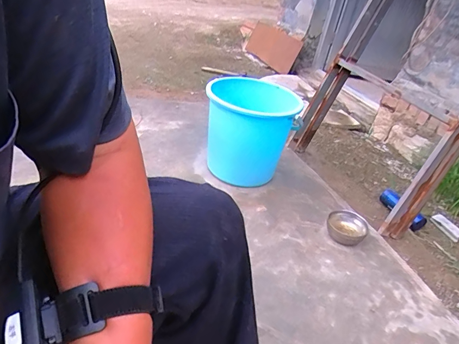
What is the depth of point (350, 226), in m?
1.147
